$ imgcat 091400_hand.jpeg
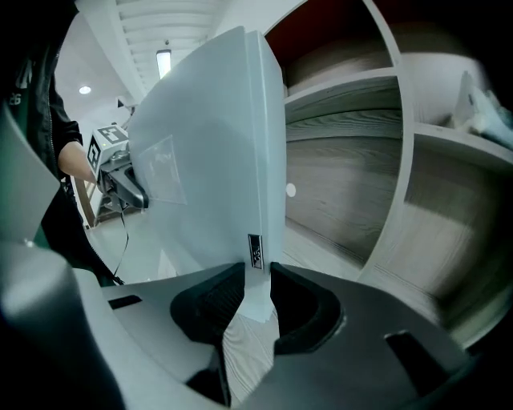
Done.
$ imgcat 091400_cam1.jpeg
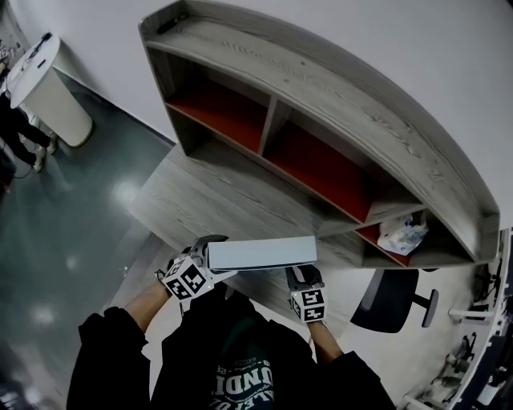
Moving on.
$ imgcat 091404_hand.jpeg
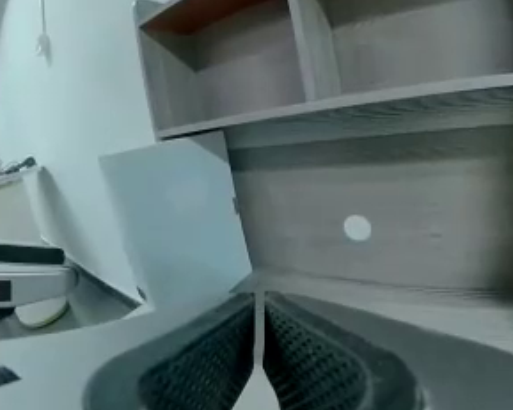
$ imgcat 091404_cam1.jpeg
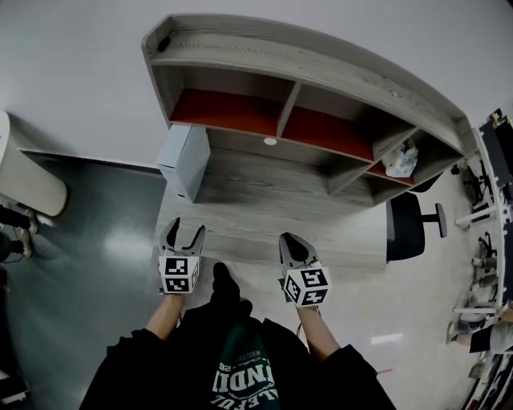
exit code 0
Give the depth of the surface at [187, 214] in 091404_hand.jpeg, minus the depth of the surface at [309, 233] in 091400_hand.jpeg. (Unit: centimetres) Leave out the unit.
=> 10.6
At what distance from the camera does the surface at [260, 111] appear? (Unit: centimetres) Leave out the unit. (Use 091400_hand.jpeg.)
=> 6.6
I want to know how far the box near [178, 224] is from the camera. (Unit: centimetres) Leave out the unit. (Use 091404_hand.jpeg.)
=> 46.1
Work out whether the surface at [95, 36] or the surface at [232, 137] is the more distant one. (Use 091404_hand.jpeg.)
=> surface at [95, 36]
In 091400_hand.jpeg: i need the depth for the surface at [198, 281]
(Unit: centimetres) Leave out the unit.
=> 6.7
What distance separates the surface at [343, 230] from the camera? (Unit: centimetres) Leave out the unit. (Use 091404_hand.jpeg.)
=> 49.1
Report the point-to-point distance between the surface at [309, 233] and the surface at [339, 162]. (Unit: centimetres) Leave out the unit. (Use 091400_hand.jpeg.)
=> 22.8
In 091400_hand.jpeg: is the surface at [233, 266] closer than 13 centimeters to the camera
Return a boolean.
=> True
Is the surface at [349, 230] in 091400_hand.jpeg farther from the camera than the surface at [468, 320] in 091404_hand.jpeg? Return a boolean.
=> False
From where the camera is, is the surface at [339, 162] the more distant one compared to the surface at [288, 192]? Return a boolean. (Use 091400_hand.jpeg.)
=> False
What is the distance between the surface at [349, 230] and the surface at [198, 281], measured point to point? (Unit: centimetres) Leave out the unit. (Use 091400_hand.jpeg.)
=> 34.0
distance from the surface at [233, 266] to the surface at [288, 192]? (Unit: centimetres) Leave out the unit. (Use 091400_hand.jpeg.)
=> 37.5
